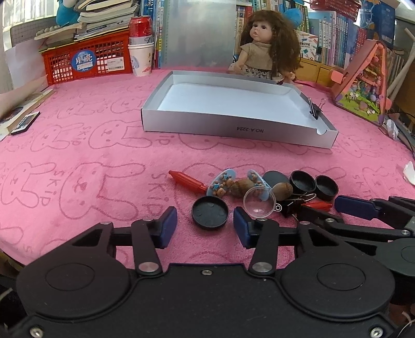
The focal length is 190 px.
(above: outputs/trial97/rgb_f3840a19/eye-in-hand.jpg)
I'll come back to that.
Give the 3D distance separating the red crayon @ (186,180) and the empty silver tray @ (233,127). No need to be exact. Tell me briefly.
That's roughly 0.11 m.
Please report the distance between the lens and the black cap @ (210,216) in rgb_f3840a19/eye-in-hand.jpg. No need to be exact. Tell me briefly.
Estimated at 0.17 m.
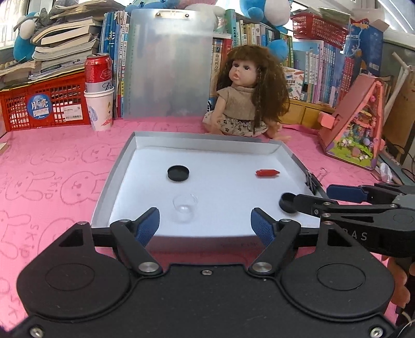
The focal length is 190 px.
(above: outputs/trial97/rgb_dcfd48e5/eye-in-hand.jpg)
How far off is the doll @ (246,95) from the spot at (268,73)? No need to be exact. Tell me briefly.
About 0.08 m apart.
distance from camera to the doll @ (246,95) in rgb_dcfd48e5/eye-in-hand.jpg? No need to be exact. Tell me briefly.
It's about 0.42 m away.
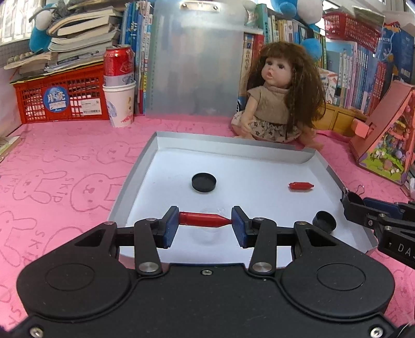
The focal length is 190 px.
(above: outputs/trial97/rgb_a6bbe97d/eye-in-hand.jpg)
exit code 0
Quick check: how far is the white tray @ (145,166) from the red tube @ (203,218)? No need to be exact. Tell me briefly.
Approximately 0.16 m.
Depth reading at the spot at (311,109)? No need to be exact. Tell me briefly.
Approximately 0.35 m.
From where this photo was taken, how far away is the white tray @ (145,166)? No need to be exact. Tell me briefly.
0.27 m, roughly.
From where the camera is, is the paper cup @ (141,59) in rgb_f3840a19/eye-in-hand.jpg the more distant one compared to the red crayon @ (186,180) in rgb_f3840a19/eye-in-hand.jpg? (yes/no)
Yes
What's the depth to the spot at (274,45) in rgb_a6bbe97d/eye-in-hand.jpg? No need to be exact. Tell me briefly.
It's 0.32 m away.
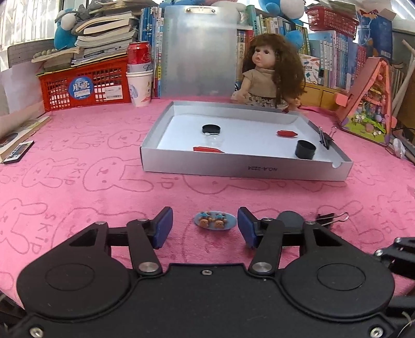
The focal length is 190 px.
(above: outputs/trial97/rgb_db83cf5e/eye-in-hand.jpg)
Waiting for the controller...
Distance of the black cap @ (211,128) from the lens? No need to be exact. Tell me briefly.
0.35 m.
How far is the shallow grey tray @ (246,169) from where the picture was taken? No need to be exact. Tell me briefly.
Somewhere near 0.23 m.
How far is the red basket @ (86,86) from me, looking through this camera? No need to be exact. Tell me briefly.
Looks like 0.50 m.
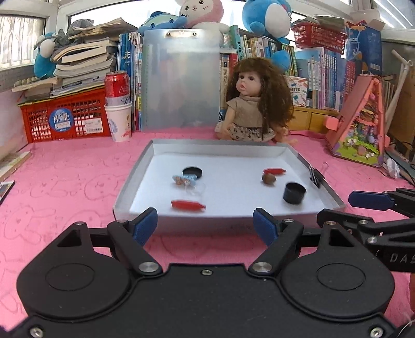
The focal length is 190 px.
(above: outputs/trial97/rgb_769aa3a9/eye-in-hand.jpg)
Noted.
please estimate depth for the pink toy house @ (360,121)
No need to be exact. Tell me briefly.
About 0.39 m from the camera.
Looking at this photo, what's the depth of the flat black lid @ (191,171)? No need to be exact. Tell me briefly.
The flat black lid @ (191,171) sits about 0.33 m away.
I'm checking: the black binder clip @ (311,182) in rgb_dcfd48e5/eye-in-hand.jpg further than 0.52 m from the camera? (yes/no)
No
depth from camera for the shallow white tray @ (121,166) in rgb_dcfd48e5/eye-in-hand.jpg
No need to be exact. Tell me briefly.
It's roughly 0.27 m from the lens.
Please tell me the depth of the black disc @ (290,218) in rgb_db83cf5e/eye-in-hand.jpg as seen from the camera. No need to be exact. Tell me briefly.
0.18 m, roughly.
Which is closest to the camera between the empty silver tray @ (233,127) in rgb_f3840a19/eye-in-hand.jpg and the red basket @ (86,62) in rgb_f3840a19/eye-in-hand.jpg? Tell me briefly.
The empty silver tray is closer to the camera.
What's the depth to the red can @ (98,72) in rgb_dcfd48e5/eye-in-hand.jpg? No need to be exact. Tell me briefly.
It's 0.33 m away.
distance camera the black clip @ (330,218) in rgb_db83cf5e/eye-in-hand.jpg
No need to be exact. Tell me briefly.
I'd estimate 0.17 m.
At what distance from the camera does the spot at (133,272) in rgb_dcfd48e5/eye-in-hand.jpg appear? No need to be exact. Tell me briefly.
0.06 m from the camera.
